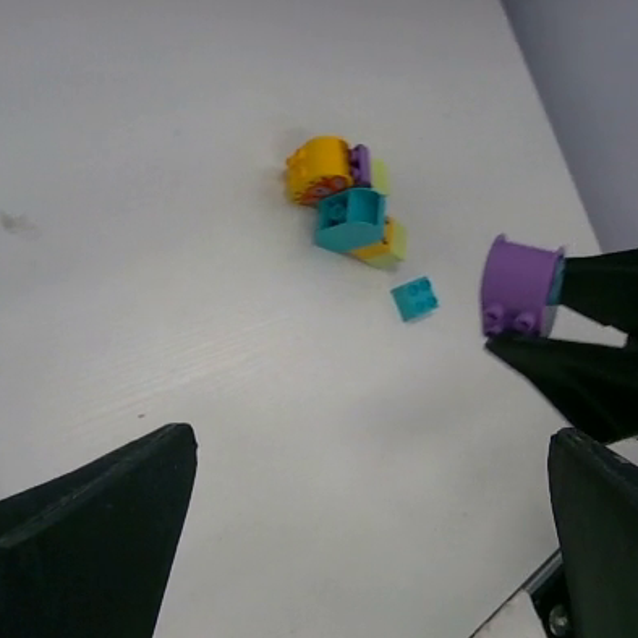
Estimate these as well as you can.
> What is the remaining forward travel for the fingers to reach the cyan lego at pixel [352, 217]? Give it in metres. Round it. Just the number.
0.33
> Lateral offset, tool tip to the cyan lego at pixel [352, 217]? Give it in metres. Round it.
left 0.03
